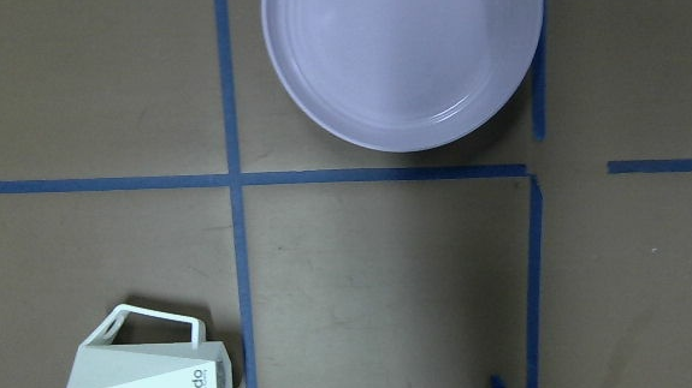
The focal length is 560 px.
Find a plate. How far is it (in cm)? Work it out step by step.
Pixel: (402, 41)
Endpoints: (267, 45), (536, 45)
Size in pixels = 536 - 267 = 269 px
Real size ~ 19.3 cm
Depth = focal length * real size / size in pixels = 560 * 19.3 / 269 = 40.2 cm
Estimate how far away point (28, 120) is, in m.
0.434
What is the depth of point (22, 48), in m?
0.423
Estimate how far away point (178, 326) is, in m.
0.466
